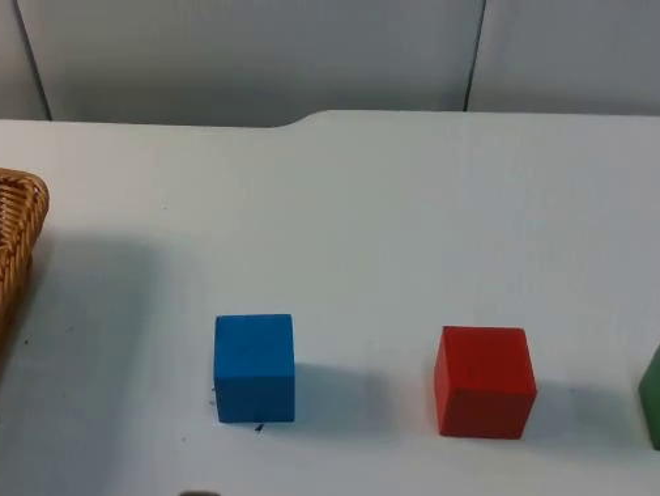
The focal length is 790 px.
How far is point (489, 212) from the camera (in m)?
0.626
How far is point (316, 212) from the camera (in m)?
0.636
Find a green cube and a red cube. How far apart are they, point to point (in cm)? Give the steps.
Green cube: at (659, 394), depth ≈ 47.8 cm
Red cube: at (485, 380), depth ≈ 46.3 cm
Offset in the image plane ≈ 10.7 cm
Depth offset = 47.8 − 46.3 = 1.5 cm
Straight-line distance = √(offset in the image plane² + depth offset²) = √(10.7² + 1.5²) = 10.8 cm
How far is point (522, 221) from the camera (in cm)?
61.8
